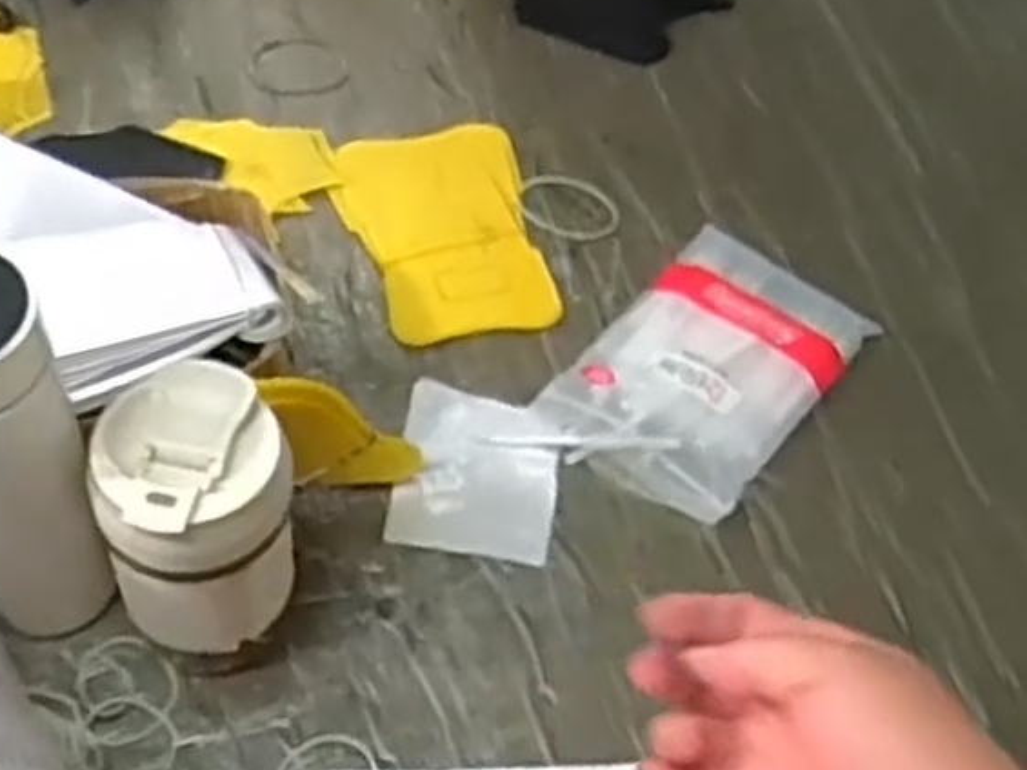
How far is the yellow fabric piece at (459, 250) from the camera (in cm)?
80.5
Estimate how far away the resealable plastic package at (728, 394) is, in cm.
73.9
